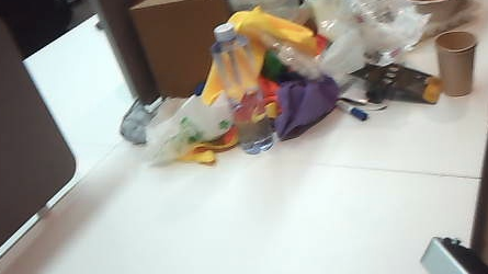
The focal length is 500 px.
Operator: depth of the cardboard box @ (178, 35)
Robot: 99.4 cm
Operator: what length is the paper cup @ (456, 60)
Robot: 12.0 cm
